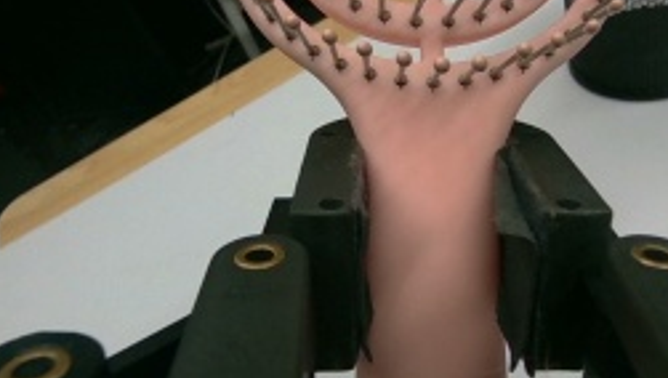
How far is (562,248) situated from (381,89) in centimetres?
3.8

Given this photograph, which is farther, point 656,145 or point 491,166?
point 656,145

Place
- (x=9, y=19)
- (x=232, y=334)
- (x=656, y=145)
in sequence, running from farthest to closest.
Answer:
(x=9, y=19) → (x=656, y=145) → (x=232, y=334)

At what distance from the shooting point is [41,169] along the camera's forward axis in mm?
1477

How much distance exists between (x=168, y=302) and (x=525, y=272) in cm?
25.6

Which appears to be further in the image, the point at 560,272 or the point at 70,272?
the point at 70,272

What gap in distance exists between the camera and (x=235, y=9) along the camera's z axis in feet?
5.413

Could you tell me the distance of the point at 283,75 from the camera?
1.543 ft

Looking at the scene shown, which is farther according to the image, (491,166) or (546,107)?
(546,107)

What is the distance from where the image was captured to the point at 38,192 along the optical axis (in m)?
0.479

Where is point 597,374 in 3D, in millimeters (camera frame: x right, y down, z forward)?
(35, 25, 74)

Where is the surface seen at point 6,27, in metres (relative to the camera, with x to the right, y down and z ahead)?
(-0.897, -0.445, 1.680)

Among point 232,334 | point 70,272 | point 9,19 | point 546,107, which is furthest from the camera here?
point 9,19

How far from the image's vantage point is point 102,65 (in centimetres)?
169.8

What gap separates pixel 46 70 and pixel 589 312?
1.932 meters

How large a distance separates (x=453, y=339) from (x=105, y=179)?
1.352ft

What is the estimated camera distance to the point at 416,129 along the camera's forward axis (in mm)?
94

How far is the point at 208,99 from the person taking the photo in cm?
48.9

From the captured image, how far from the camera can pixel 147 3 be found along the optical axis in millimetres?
1613

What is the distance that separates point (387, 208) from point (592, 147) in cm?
21.2

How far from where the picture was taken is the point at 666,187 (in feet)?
0.784

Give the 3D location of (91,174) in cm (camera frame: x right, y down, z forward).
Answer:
(-18.7, -1.1, 46.8)
